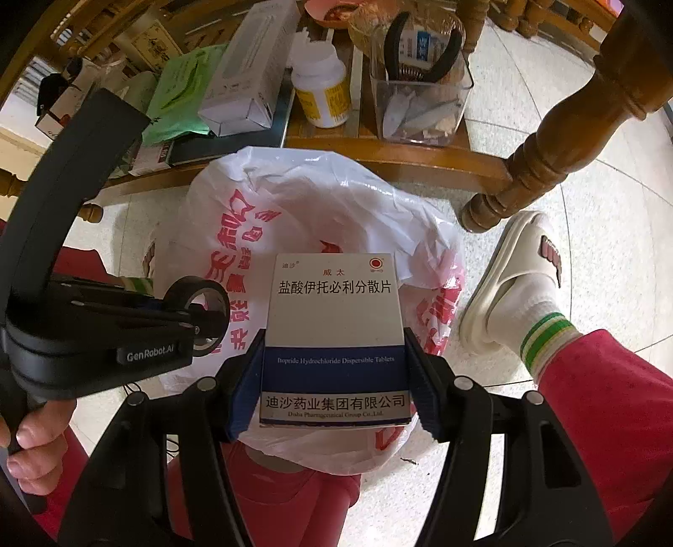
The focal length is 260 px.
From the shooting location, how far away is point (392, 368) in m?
0.10

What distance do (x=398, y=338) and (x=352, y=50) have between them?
358 millimetres

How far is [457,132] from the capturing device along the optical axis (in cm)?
22.0

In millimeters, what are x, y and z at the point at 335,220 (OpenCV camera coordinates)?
(-1, -45, 229)

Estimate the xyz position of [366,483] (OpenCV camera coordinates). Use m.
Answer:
(0.056, 0.401, 0.361)

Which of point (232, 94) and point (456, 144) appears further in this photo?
point (456, 144)

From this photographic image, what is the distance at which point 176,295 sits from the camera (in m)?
0.13

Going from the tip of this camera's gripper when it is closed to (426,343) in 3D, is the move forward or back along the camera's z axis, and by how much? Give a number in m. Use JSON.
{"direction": "forward", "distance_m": 0.043}

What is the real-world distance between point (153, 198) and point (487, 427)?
64.4 centimetres

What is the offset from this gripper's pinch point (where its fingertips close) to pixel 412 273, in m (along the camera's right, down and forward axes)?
(0.064, -0.034, 0.088)

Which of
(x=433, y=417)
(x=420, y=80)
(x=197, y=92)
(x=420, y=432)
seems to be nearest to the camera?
(x=433, y=417)

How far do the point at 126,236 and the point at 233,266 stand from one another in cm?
45.2

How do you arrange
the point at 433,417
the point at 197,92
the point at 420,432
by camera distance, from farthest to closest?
the point at 420,432, the point at 197,92, the point at 433,417

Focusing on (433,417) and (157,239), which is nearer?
(433,417)

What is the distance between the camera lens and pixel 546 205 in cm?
36.0

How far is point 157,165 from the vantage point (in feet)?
0.80

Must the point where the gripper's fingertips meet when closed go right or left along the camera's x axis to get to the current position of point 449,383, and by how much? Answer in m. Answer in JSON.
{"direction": "right", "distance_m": 0.035}

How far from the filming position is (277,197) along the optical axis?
0.23 m

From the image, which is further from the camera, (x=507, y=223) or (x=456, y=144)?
(x=507, y=223)

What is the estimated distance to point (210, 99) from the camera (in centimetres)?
18.5

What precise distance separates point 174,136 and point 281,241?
7.22 inches

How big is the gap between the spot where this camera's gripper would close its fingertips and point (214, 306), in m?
0.09

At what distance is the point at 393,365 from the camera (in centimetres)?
9.6

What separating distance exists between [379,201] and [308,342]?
11.5 cm

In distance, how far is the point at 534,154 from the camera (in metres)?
0.16

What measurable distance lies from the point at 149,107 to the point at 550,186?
17.99 inches

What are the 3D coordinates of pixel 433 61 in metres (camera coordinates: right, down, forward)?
(0.085, -0.183, 0.160)
